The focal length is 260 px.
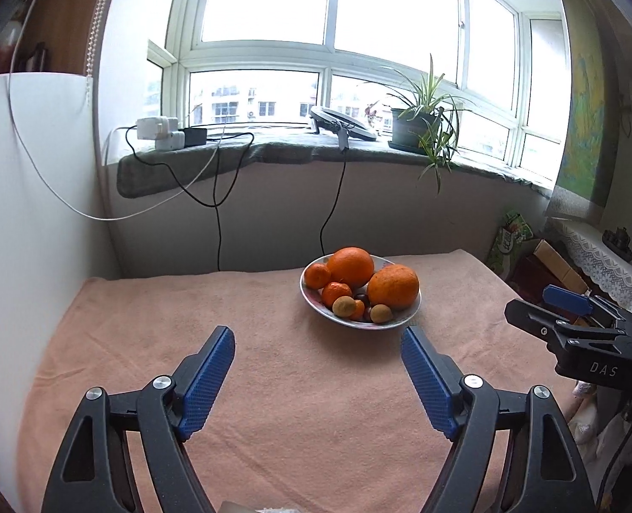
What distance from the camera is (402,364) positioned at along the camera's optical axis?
0.933 feet

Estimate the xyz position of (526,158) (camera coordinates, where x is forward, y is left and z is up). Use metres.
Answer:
(1.478, -1.691, 0.796)

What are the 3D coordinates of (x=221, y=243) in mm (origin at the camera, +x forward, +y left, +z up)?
(530, 201, 29)

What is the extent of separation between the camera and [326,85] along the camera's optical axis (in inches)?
42.68

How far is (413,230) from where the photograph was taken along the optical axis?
0.666m

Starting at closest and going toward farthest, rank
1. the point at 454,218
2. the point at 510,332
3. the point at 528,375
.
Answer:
1. the point at 528,375
2. the point at 510,332
3. the point at 454,218

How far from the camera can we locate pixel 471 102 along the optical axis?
123.2 centimetres

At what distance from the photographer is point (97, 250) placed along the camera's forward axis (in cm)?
39.5

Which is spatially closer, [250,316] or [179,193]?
[250,316]

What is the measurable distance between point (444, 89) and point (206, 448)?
1805mm

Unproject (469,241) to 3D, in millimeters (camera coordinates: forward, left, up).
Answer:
(767, -516, 52)

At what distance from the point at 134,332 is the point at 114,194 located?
1.063 ft

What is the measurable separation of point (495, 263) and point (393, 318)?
2.444 feet

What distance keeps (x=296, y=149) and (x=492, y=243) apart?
2.585 ft

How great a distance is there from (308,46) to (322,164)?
35.64 inches

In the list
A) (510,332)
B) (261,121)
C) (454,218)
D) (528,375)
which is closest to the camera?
(528,375)

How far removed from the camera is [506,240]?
75.0 centimetres

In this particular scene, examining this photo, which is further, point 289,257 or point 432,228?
point 432,228

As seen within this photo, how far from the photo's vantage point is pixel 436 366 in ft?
0.264

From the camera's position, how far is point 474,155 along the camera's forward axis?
1.394 metres

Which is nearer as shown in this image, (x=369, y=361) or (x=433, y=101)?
(x=369, y=361)

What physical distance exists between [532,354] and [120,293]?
67.0 centimetres

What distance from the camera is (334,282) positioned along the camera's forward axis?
354mm
